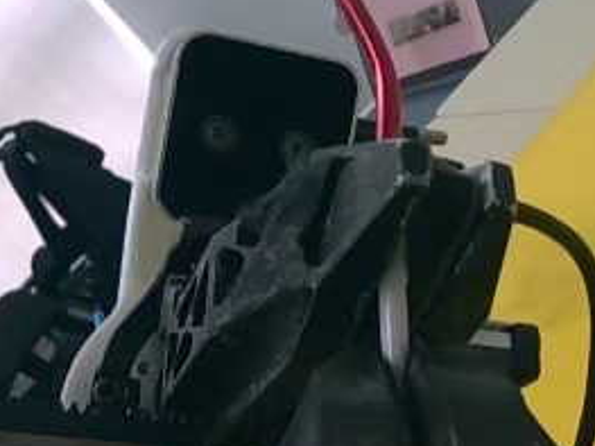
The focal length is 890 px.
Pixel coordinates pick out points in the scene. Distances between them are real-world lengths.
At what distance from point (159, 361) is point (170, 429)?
2.7 centimetres

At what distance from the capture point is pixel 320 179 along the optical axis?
0.353 feet

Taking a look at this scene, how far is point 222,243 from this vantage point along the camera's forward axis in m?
0.133

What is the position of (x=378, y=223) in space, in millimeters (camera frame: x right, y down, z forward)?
(9, 0, 92)

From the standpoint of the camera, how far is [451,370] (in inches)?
3.28

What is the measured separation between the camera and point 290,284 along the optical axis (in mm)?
105

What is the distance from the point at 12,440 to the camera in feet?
0.388

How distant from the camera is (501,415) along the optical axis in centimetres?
7.6

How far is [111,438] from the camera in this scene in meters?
0.124

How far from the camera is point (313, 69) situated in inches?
7.80

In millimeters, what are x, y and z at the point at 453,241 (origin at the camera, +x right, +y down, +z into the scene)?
(17, 2, 93)

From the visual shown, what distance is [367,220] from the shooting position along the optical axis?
0.093 metres

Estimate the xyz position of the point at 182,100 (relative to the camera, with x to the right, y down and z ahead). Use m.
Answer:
(-0.025, -0.026, 0.191)
